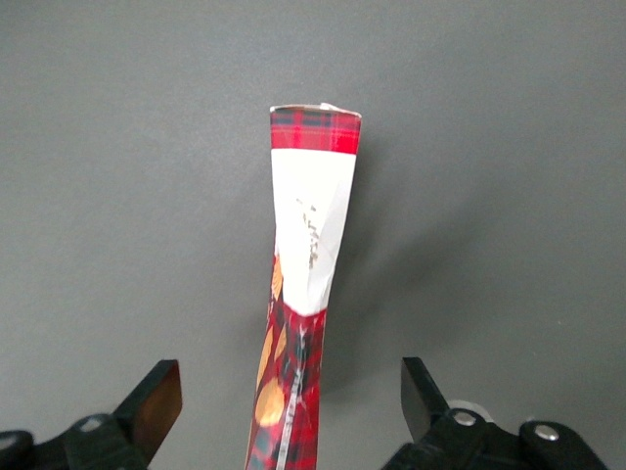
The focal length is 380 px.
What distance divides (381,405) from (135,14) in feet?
1.13

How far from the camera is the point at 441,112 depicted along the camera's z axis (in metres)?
0.26

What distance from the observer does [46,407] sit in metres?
0.32

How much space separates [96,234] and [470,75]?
296 mm

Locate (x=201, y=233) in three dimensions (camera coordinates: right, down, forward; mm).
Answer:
(-87, -5, 286)

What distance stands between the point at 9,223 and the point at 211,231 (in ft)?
0.51

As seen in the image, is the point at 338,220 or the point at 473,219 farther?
the point at 473,219

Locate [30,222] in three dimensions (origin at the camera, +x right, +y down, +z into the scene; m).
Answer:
(-0.218, -0.013, 0.288)

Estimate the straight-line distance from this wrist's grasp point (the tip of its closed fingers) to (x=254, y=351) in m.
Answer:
0.15

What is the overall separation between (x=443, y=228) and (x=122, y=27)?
266mm

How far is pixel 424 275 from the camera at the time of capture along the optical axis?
0.29m

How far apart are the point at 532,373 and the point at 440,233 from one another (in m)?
0.14

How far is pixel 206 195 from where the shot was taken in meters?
0.28

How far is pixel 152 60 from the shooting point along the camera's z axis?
0.26m

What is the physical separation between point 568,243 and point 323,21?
238 mm

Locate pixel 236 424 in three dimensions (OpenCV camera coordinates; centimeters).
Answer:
(-6.7, 15.5, 31.8)

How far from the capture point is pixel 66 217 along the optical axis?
11.27 inches

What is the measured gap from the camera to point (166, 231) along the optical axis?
0.940ft

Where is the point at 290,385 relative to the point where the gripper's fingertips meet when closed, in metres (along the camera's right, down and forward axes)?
(0.000, 0.021, 0.027)

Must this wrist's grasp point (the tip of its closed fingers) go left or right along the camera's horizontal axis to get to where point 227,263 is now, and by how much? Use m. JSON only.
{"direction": "left", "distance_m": 0.056}

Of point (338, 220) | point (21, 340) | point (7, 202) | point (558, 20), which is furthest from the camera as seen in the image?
point (21, 340)

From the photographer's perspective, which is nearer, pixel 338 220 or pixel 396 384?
pixel 338 220

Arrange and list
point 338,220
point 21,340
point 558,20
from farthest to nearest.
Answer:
1. point 21,340
2. point 558,20
3. point 338,220

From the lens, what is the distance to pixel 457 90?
261mm

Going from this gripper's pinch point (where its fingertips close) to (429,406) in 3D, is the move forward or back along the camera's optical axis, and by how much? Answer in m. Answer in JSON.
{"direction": "back", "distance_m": 0.051}

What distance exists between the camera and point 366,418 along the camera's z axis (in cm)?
31.4

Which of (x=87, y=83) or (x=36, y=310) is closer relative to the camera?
(x=87, y=83)
